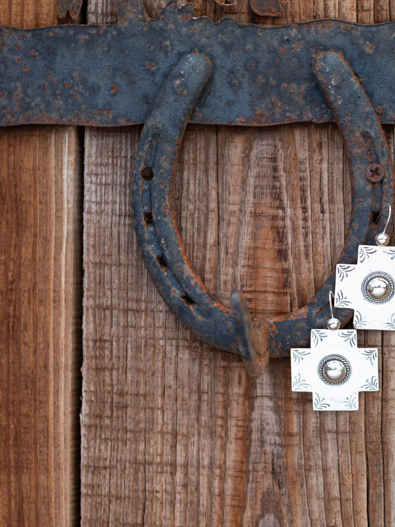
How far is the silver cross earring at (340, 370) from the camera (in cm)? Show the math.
Opposite edges: (291, 370), (378, 370)
True span ≈ 4.0 cm
Span in pixels = 378 - 291 = 87 px
Focal length ≈ 1700 px
Distance = focal length × true span / span in pixels = 1700 × 4.0 / 87 = 78.2 cm
